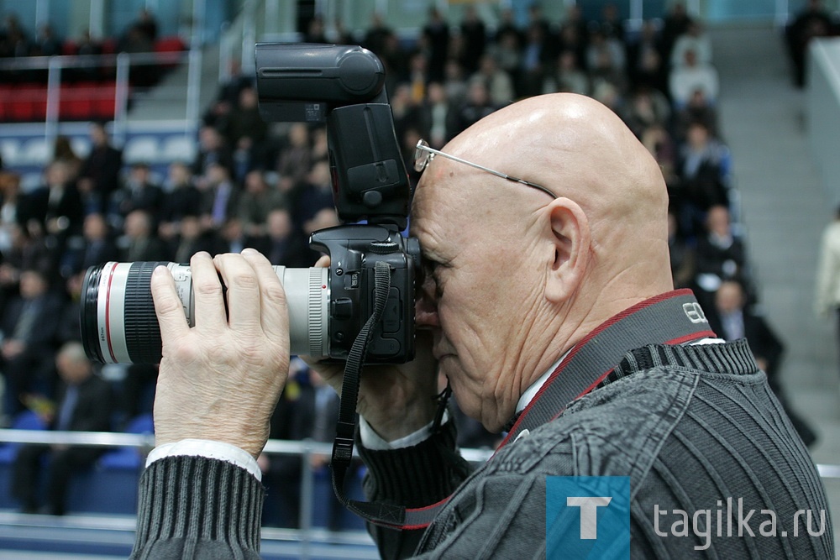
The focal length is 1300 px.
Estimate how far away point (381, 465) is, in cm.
104.6
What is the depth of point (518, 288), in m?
0.884
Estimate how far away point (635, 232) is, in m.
0.871
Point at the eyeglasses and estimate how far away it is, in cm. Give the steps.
Location: (431, 153)
Edges: (414, 153), (555, 195)
Span in the image = sqrt((555 - 414)^2 + (195 - 153)^2) = 147 px
True span: about 10.7 cm
Depth = focal length * true span / span in the image = 1300 * 10.7 / 147 = 94.6 cm
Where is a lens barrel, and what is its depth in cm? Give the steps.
Location: (138, 319)
Edges: (82, 312), (328, 307)
Span in the image = sqrt((328 - 82)^2 + (312 - 307)^2) = 246 px
True span: about 17.0 cm
Depth = focal length * true span / span in the image = 1300 * 17.0 / 246 = 89.8 cm
